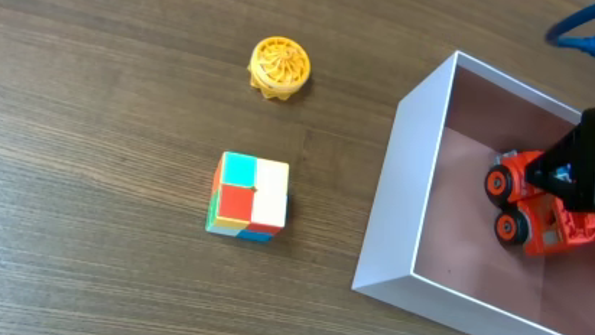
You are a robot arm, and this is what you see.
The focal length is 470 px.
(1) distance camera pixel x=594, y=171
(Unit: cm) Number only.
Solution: 29.5
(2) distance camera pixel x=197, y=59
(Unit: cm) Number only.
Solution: 41.2
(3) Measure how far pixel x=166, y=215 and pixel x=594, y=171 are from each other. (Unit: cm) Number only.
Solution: 29.3
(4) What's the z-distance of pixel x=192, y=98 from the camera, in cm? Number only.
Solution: 39.7
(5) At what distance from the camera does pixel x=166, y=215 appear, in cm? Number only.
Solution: 35.6
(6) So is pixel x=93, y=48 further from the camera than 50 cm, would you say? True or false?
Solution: false
